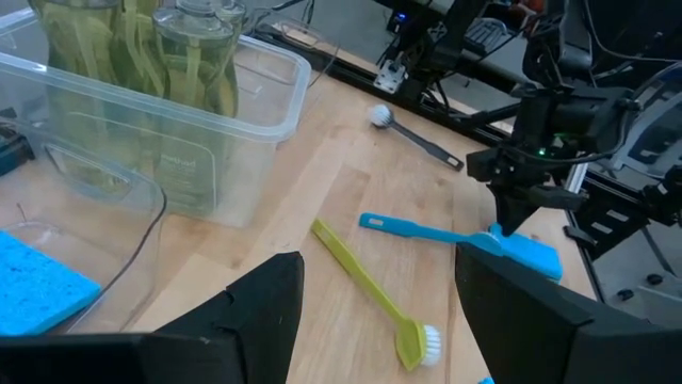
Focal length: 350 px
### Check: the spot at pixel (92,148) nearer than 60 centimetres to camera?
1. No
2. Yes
2. Yes

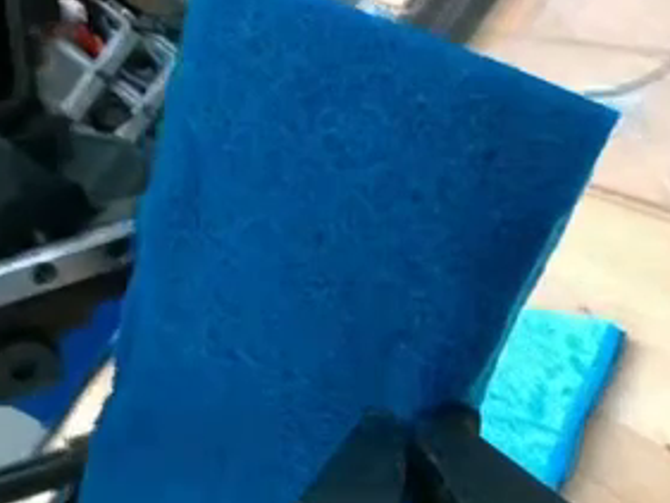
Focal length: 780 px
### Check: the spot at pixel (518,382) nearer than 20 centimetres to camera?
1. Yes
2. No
2. No

